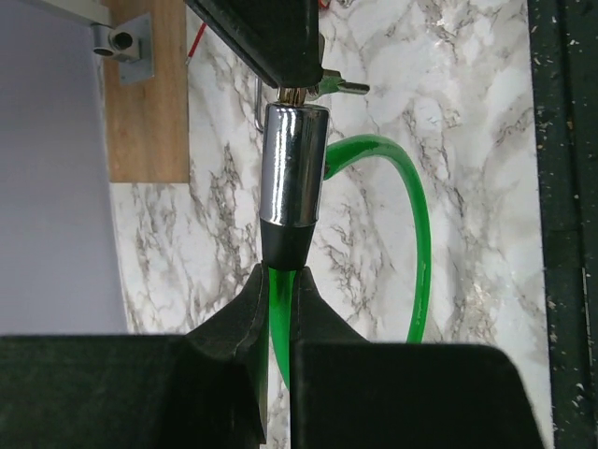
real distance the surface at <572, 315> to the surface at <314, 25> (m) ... 0.355
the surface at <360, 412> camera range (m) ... 0.029
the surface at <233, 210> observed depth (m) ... 0.540
